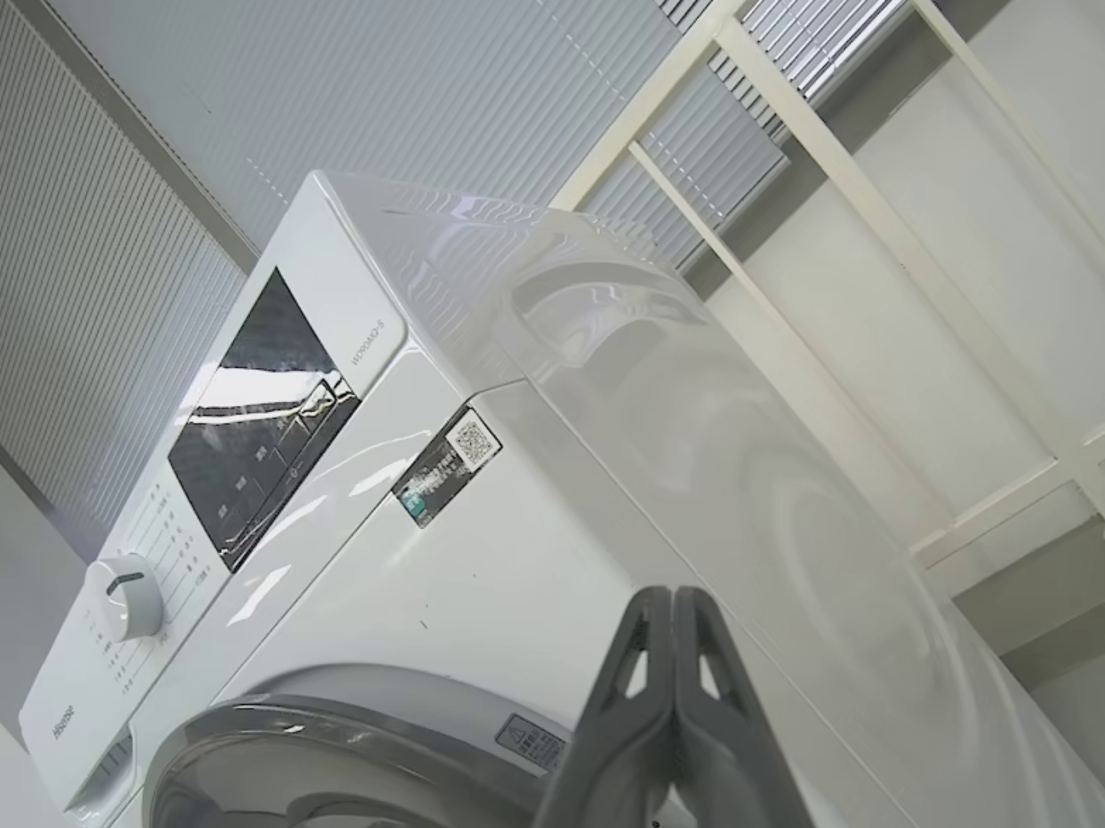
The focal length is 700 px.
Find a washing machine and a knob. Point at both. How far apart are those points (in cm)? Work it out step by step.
Washing machine: at (486, 443), depth ≈ 29.6 cm
Knob: at (122, 584), depth ≈ 40.5 cm
Offset in the image plane ≈ 25.4 cm
Depth offset = 40.5 - 29.6 = 10.9 cm
Straight-line distance = sqrt(offset in the image plane^2 + depth offset^2) = sqrt(25.4^2 + 10.9^2) = 27.6 cm
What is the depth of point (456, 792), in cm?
31.1
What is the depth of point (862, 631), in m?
0.47
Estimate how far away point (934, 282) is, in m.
1.00
